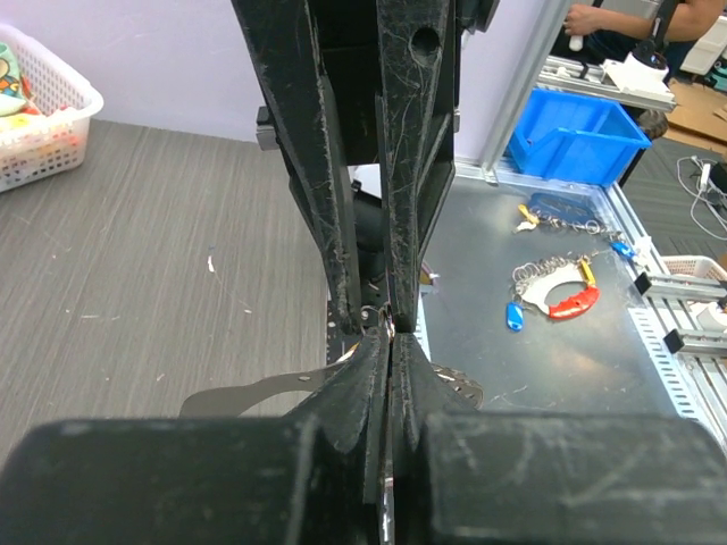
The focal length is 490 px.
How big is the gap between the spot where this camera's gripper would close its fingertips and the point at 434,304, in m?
0.530

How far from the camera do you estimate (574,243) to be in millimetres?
822

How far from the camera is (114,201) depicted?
0.690m

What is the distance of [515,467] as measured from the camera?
0.104 feet

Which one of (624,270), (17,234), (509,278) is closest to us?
(17,234)

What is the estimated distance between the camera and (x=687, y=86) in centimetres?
393.8

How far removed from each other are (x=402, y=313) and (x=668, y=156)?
3.561 m

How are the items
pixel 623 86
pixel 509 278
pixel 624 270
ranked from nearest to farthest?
pixel 509 278, pixel 624 270, pixel 623 86

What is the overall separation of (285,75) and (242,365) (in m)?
0.468

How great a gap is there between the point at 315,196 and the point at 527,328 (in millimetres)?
593

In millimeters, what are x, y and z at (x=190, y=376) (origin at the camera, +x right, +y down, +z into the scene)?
(-185, 112, 539)

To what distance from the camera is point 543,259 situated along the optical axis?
30.62 inches

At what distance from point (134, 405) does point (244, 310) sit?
16.0 cm

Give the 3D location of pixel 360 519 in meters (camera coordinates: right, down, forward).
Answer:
(0.000, 0.031, 0.062)

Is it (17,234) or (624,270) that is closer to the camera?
(17,234)

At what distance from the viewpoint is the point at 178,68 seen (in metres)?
0.777

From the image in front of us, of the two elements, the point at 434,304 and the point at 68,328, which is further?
the point at 434,304

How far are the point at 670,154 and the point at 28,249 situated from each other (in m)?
3.492

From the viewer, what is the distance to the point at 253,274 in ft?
2.130

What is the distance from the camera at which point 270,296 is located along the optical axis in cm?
63.0

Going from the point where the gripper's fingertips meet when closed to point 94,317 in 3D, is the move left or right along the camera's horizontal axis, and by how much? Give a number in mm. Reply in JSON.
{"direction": "left", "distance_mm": 307}

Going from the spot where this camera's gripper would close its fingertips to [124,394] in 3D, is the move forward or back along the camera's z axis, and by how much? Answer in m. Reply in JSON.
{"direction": "forward", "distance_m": 0.365}

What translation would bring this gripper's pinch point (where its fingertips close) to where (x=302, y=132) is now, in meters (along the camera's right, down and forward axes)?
(-0.024, -0.057, -0.012)

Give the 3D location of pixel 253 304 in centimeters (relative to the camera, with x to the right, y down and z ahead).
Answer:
(-13.4, 4.0, 61.8)

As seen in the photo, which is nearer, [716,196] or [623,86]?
[623,86]

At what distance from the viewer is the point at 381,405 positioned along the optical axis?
0.297 feet

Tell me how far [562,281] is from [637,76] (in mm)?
866
